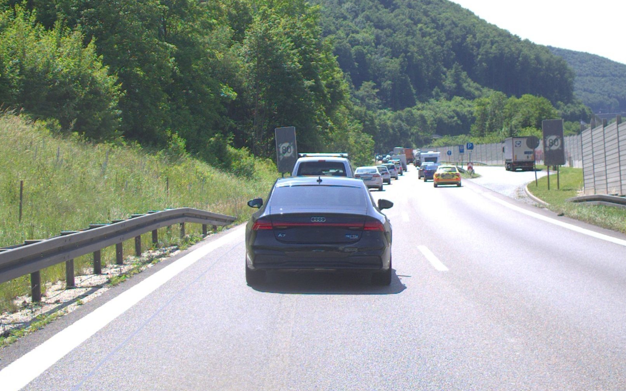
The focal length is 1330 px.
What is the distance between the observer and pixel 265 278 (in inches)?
655

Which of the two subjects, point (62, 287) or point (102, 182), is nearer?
point (62, 287)

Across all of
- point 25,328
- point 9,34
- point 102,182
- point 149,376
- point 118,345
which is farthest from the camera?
point 9,34

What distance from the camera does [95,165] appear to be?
133 ft

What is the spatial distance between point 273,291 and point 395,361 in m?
6.05

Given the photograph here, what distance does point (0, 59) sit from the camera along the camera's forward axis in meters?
52.8

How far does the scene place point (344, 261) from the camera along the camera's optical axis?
15939 millimetres

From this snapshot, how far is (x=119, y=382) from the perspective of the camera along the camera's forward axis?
9.44m

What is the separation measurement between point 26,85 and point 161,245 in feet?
97.6

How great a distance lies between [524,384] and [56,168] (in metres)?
25.0

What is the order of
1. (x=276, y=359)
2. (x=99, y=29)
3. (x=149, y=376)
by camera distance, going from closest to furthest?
1. (x=149, y=376)
2. (x=276, y=359)
3. (x=99, y=29)

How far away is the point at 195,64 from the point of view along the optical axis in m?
73.0

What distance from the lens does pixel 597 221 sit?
35970mm

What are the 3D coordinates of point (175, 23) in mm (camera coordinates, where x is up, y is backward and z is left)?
(9676, -74986, 7783)

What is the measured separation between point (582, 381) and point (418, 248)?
52.5 ft

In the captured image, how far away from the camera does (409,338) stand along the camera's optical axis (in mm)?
11991

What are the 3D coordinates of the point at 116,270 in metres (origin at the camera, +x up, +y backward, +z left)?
(-1.13, -20.19, 3.00)

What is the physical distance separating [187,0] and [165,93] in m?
12.1

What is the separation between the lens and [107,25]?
64715 millimetres

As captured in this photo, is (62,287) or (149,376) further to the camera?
(62,287)

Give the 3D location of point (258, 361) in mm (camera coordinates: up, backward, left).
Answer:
(-1295, -10444, 430)

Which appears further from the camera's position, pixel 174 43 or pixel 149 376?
pixel 174 43

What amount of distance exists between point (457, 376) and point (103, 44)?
48814 millimetres
